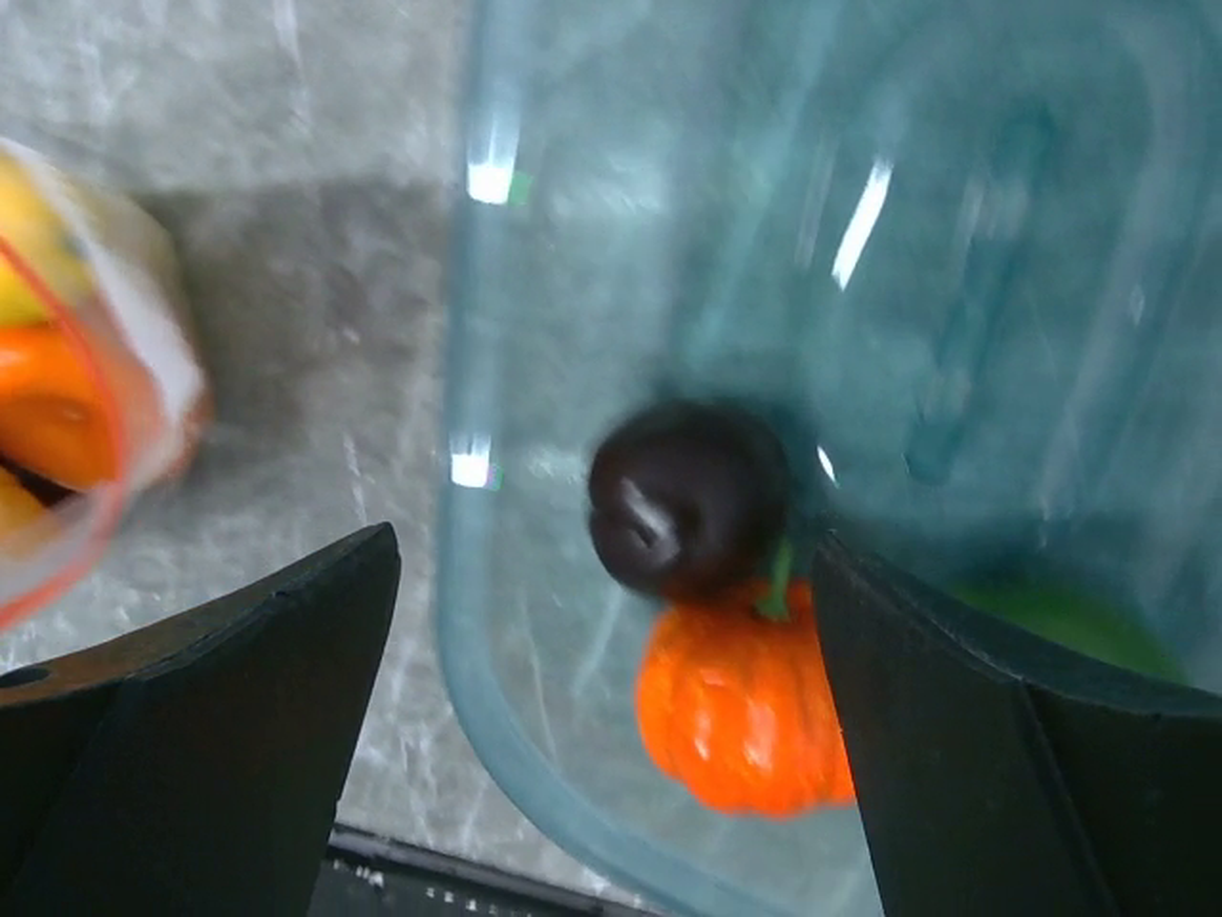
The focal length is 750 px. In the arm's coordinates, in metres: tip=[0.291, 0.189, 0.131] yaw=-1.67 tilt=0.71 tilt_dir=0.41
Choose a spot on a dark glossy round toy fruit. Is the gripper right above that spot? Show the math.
Dark glossy round toy fruit: at (690, 482)
Spot straight below the gripper: (704, 459)
Offset right in the picture ≈ -0.003 m
Offset up in the picture ≈ -0.006 m
Picture right, in the arm's axes = (cos(yaw), sin(yaw)) = (cos(-1.67), sin(-1.67)) = (-0.099, -0.995)
Picture up, in the arm's axes = (-sin(yaw), cos(yaw)) = (0.995, -0.099)
Move = offset right * picture right + offset up * picture up = -0.003 * (-0.099, -0.995) + (-0.006) * (0.995, -0.099) = (-0.006, 0.004) m
Goal = tip + move = (0.291, 0.189) + (-0.006, 0.004) = (0.285, 0.193) m
Length of the move = sqrt((-0.006)^2 + 0.004^2) = 0.007 m
Lined up (within 0.02 m)? 0.007 < 0.02, so yes
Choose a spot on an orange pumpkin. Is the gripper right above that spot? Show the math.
Orange pumpkin: at (736, 711)
Spot straight below the gripper: (704, 459)
Offset right in the picture ≈ 0.017 m
Offset up in the picture ≈ -0.062 m
Picture right, in the arm's axes = (cos(yaw), sin(yaw)) = (cos(-1.67), sin(-1.67)) = (-0.099, -0.995)
Picture up, in the arm's axes = (-sin(yaw), cos(yaw)) = (0.995, -0.099)
Move = offset right * picture right + offset up * picture up = 0.017 * (-0.099, -0.995) + (-0.062) * (0.995, -0.099) = (-0.063, -0.011) m
Goal = tip + move = (0.291, 0.189) + (-0.063, -0.011) = (0.228, 0.178) m
Length of the move = sqrt((-0.063)^2 + (-0.011)^2) = 0.064 m
Lined up (within 0.02 m)? 0.064 >= 0.02, so no
